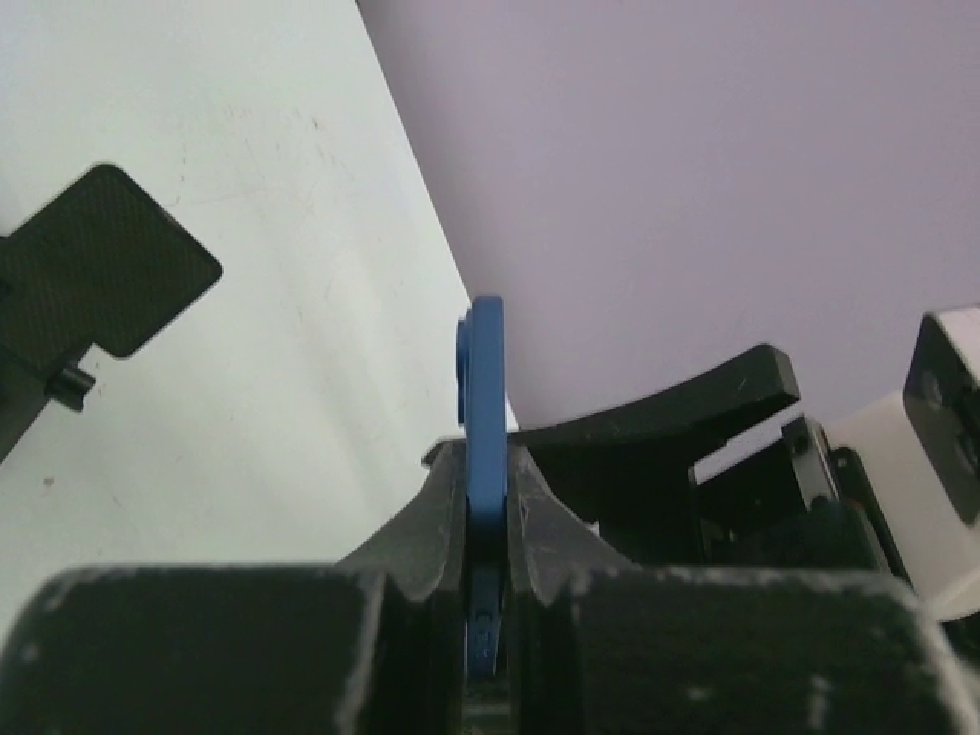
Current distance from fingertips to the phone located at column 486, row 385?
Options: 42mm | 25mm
42mm
